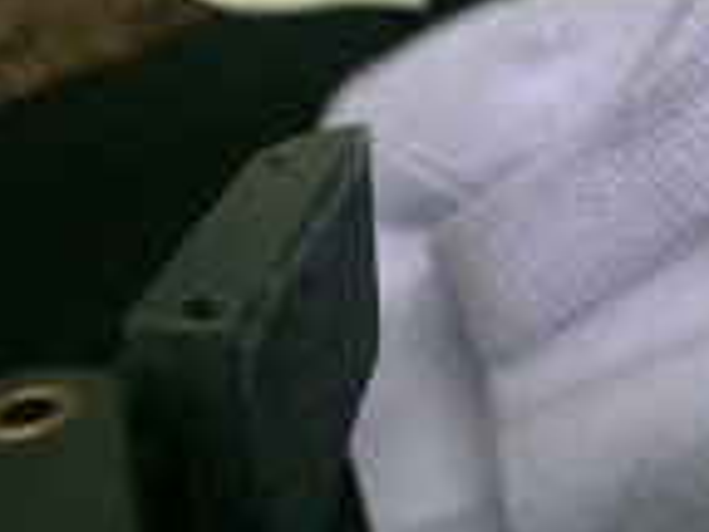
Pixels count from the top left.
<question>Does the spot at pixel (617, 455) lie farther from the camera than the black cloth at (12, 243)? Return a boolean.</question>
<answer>false</answer>
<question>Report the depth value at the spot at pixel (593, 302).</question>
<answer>110 mm</answer>
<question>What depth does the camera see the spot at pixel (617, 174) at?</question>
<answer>107 mm</answer>
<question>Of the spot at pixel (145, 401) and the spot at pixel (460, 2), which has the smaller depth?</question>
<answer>the spot at pixel (145, 401)</answer>
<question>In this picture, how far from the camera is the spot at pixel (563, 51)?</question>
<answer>120 mm</answer>
